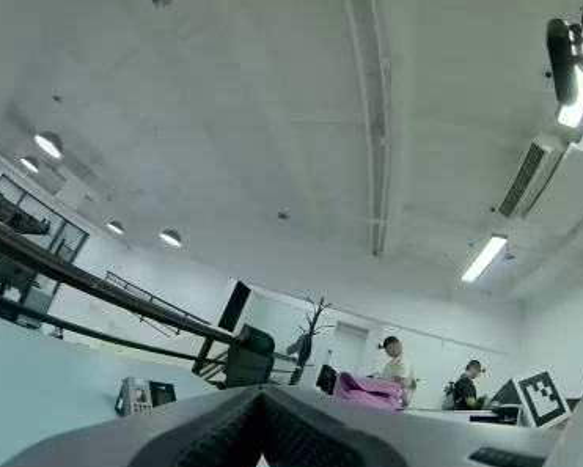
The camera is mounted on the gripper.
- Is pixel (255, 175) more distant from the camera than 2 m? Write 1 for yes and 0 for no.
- 1
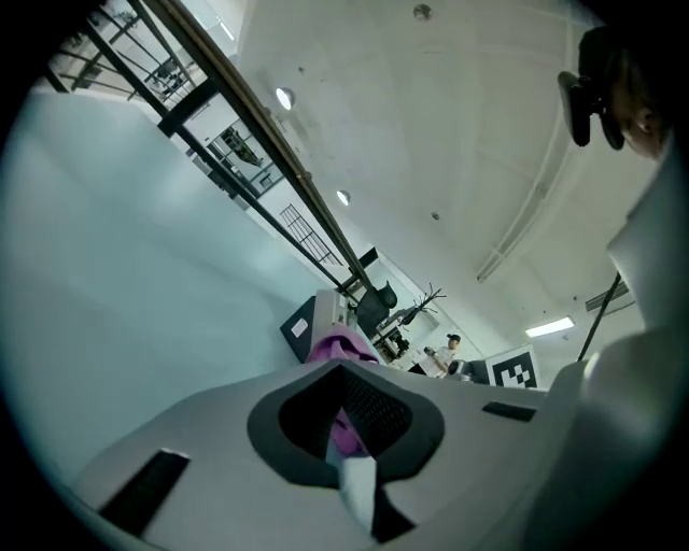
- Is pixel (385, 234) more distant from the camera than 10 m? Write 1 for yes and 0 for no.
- 0
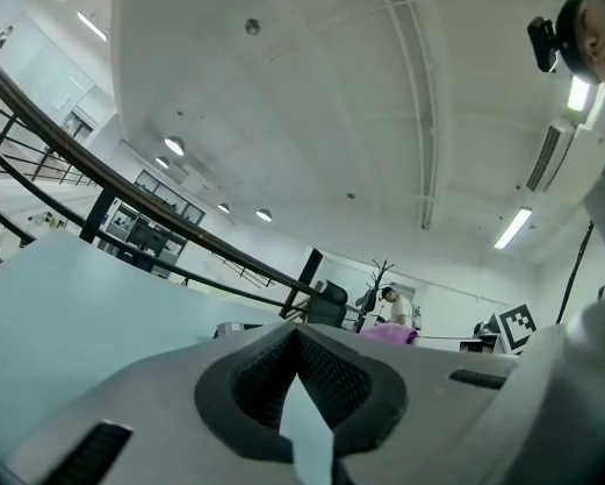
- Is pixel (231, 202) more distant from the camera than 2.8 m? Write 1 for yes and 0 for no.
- 1
